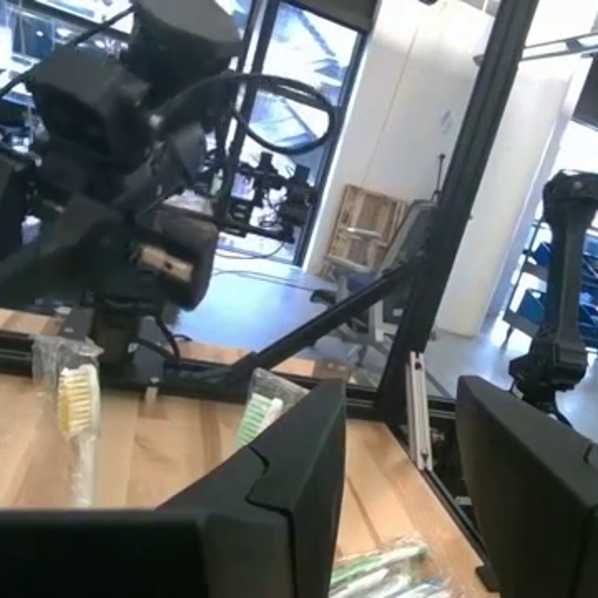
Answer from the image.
fingertips to the toothbrush at x=78, y=381 under 39 centimetres?
Yes.
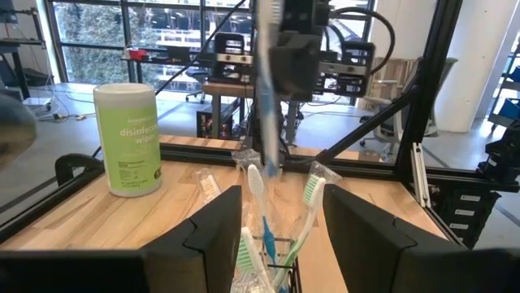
fingertips to the toothbrush at x=255, y=182 under 7 centimetres?
No.
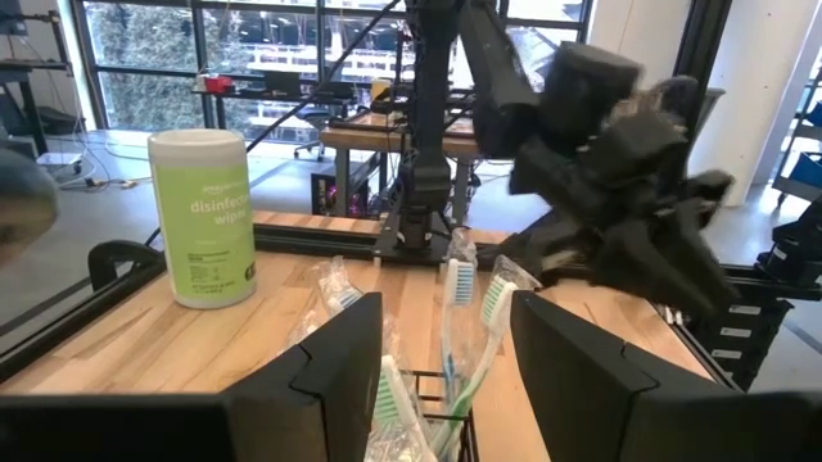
fingertips to the toothbrush at x=392, y=406 under 30 centimetres?
Yes.
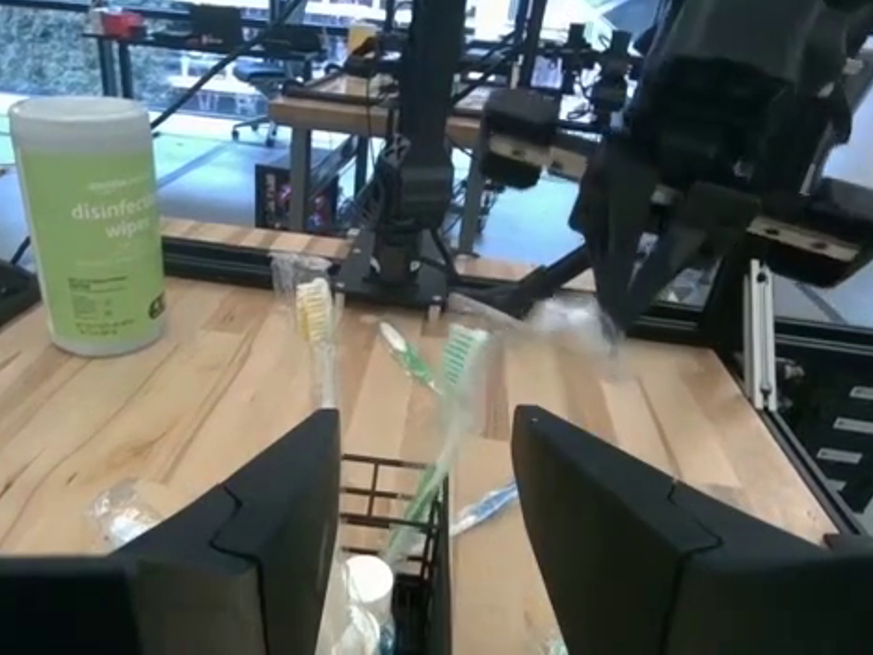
fingertips to the toothbrush at x=313, y=304 under 30 centimetres?
Yes.
